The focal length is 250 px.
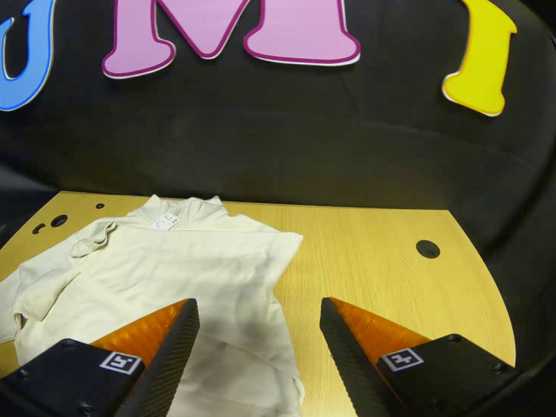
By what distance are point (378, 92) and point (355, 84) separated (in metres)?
0.04

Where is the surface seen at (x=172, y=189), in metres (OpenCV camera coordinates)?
(-0.228, -0.045, 0.489)

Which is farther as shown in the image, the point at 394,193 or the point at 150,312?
the point at 394,193

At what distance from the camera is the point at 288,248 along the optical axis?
390mm

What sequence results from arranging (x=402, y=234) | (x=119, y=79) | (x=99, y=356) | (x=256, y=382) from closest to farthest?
(x=99, y=356) < (x=256, y=382) < (x=119, y=79) < (x=402, y=234)

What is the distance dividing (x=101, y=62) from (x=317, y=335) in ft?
1.76

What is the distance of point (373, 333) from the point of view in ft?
0.32

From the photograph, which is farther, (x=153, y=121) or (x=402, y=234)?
(x=402, y=234)

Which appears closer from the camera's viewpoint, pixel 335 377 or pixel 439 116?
pixel 335 377

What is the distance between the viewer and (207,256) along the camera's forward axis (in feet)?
1.25

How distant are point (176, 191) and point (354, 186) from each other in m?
0.38

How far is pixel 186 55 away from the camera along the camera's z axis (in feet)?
0.79

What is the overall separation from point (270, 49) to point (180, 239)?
0.38 metres

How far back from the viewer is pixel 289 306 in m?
0.32

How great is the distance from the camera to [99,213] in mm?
469

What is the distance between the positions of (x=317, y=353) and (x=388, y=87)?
423 mm

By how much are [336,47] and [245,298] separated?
39.9 cm

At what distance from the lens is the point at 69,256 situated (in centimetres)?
33.2

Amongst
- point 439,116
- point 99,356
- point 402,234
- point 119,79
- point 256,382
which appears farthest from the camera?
point 402,234

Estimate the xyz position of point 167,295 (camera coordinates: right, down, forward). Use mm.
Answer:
(-159, 147, 308)

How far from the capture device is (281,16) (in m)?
0.21

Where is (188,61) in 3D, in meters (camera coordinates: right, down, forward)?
(-0.115, -0.222, 0.250)

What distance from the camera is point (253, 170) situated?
437 millimetres
